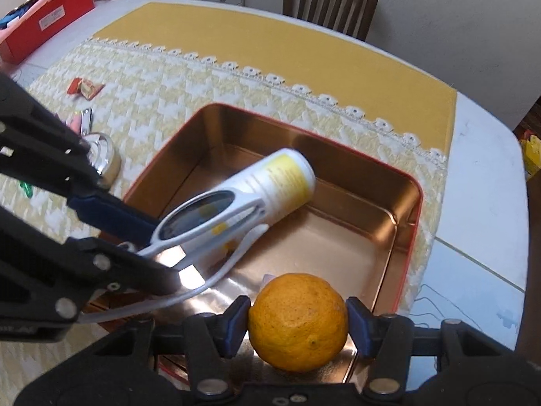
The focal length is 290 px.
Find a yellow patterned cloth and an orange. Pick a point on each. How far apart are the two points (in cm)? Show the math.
Yellow patterned cloth: pixel (165, 62), depth ≈ 32.1 cm
Orange: pixel (297, 318), depth ≈ 11.8 cm
Gap in the image plane ≈ 33.1 cm
Depth gap = 32.1 − 11.8 = 20.3 cm
Total distance = √(gap in the image plane² + depth gap²) = √(33.1² + 20.3²) = 38.8 cm
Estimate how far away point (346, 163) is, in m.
0.210
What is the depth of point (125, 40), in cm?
35.4
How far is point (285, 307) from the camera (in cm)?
12.0
